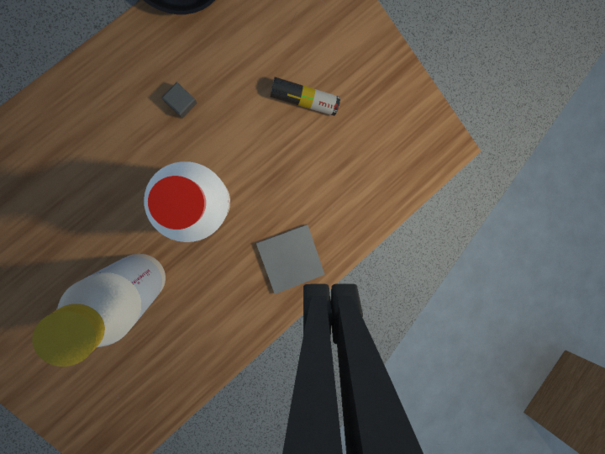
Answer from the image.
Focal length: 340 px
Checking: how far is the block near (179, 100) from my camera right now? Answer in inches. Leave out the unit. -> 11.7
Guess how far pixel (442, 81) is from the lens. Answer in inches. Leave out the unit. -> 14.2
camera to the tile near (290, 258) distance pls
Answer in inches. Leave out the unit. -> 13.3
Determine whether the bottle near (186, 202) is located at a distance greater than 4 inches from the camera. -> yes
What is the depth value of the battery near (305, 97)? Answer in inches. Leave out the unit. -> 12.5
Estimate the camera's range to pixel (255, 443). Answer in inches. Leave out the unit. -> 13.9
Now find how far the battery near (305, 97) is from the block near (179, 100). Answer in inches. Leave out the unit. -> 4.4
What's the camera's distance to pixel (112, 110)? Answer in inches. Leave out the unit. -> 11.9
